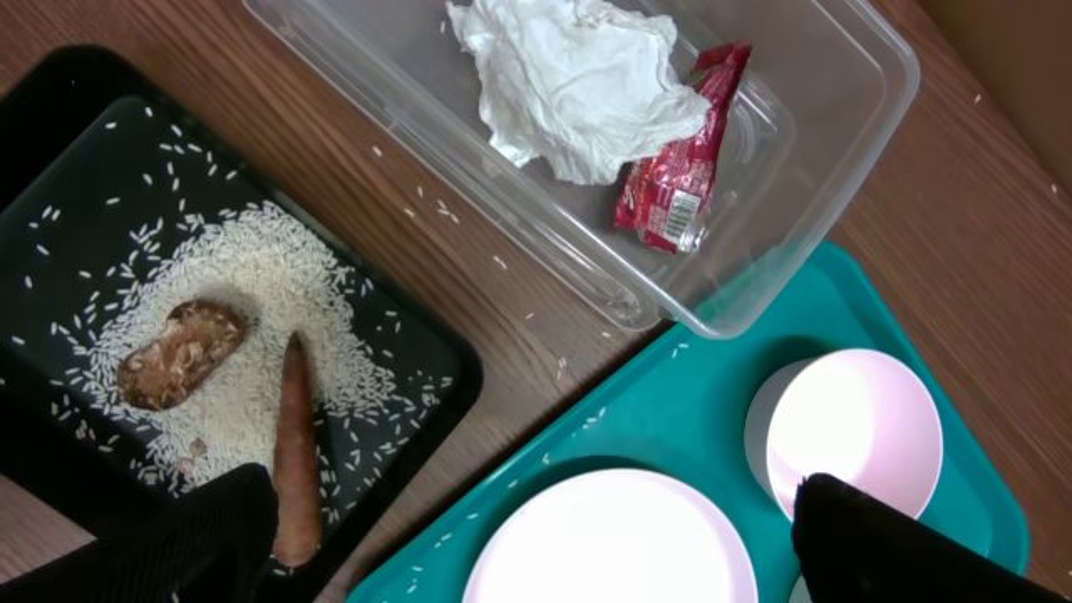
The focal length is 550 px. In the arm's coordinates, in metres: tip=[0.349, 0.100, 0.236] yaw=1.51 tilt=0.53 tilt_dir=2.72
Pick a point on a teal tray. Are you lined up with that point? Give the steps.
Teal tray: pixel (657, 421)
Going straight down, the gripper lands at: (456, 372)
Error right in the image ≈ 0.129 m
Error up in the image ≈ -0.032 m
Image right, in the arm's axes = (cos(yaw), sin(yaw)) = (cos(1.51), sin(1.51)) = (0.061, 0.998)
Image up, in the arm's axes = (-sin(yaw), cos(yaw)) = (-0.998, 0.061)
Move = error right * image right + error up * image up = 0.129 * (0.061, 0.998) + (-0.032) * (-0.998, 0.061) = (0.040, 0.127) m
New position = tip + move = (0.349, 0.100) + (0.040, 0.127) = (0.389, 0.227) m
Distance to move = sqrt(0.040^2 + 0.127^2) = 0.133 m
Lined up (within 0.02 m)? 0.133 >= 0.02, so no
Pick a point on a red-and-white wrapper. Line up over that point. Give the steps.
Red-and-white wrapper: pixel (664, 200)
Going straight down, the gripper lands at: (456, 372)
Error right in the image ≈ 0.123 m
Error up in the image ≈ 0.107 m
Image right, in the arm's axes = (cos(yaw), sin(yaw)) = (cos(1.51), sin(1.51)) = (0.061, 0.998)
Image up, in the arm's axes = (-sin(yaw), cos(yaw)) = (-0.998, 0.061)
Move = error right * image right + error up * image up = 0.123 * (0.061, 0.998) + 0.107 * (-0.998, 0.061) = (-0.099, 0.129) m
New position = tip + move = (0.349, 0.100) + (-0.099, 0.129) = (0.250, 0.229) m
Distance to move = sqrt((-0.099)^2 + 0.129^2) = 0.163 m
Lined up before the move (within 0.02 m)? 0.163 >= 0.02, so no
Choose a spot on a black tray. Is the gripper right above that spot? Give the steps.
Black tray: pixel (84, 91)
Going straight down, the gripper lands at: (456, 372)
Error right in the image ≈ -0.200 m
Error up in the image ≈ 0.152 m
Image right, in the arm's axes = (cos(yaw), sin(yaw)) = (cos(1.51), sin(1.51)) = (0.061, 0.998)
Image up, in the arm's axes = (-sin(yaw), cos(yaw)) = (-0.998, 0.061)
Move = error right * image right + error up * image up = -0.200 * (0.061, 0.998) + 0.152 * (-0.998, 0.061) = (-0.164, -0.190) m
New position = tip + move = (0.349, 0.100) + (-0.164, -0.190) = (0.185, -0.090) m
Distance to move = sqrt((-0.164)^2 + (-0.190)^2) = 0.251 m
Lined up (within 0.02 m)? 0.251 >= 0.02, so no
